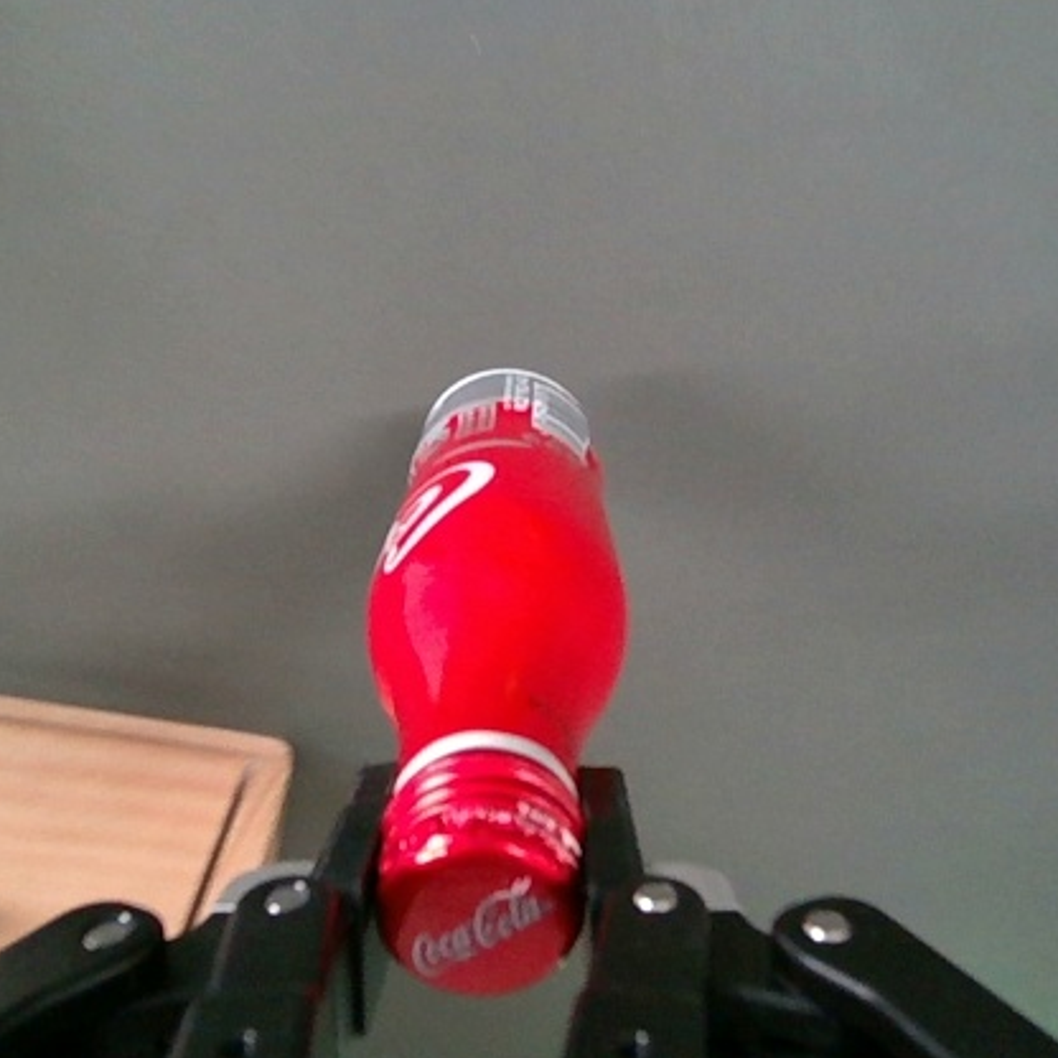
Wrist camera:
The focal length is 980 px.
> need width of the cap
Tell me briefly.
Looks like 2.5 centimeters.
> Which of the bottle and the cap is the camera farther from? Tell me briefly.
The bottle, by depth.
